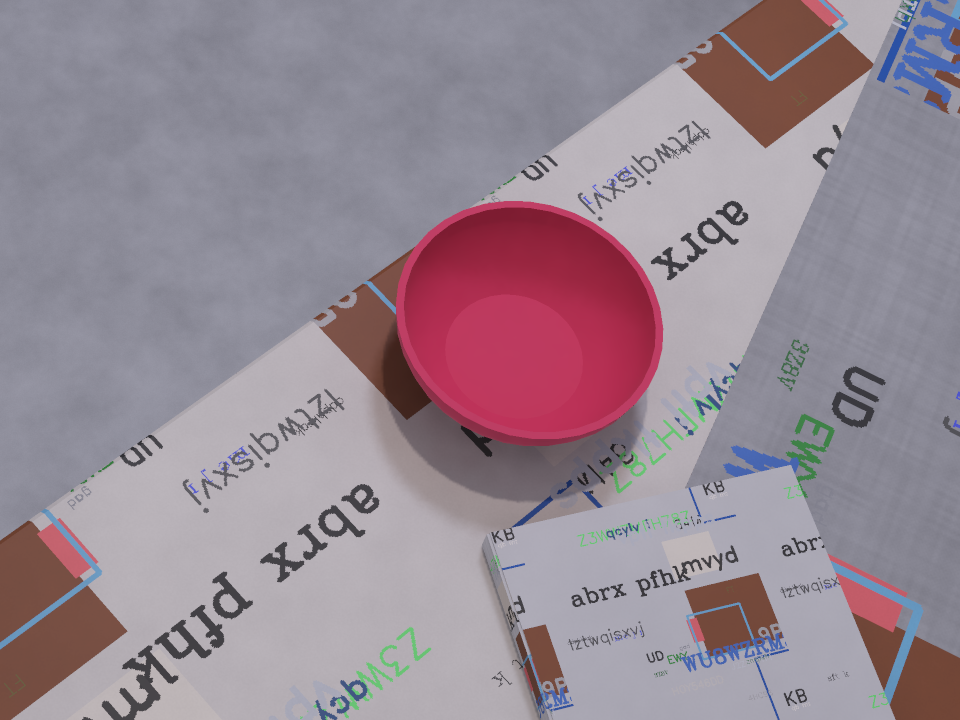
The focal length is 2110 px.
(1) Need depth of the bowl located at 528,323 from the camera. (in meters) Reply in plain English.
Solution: The photo places the bowl located at 528,323 at a depth of 0.837 m.
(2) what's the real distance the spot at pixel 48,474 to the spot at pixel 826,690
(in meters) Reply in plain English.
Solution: Measured in 3D, the distance from the spot at pixel 48,474 to the spot at pixel 826,690 is 1.062 m.
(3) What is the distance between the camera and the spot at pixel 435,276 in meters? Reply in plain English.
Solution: The camera sees the spot at pixel 435,276 at a depth of 0.824 m.
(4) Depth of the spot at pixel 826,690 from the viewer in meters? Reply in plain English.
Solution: The spot at pixel 826,690 has a depth from the camera of 0.777 m.
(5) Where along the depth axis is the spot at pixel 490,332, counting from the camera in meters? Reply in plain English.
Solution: Measured from the camera, the spot at pixel 490,332 is 0.832 m away.
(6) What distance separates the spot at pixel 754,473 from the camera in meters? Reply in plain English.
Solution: The range from the camera to the spot at pixel 754,473 is 0.815 m.
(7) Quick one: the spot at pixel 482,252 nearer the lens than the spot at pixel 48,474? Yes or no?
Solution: yes
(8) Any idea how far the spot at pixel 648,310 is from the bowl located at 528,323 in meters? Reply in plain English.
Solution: The bowl located at 528,323 lies at a distance from the spot at pixel 648,310 of about 0.050 m.
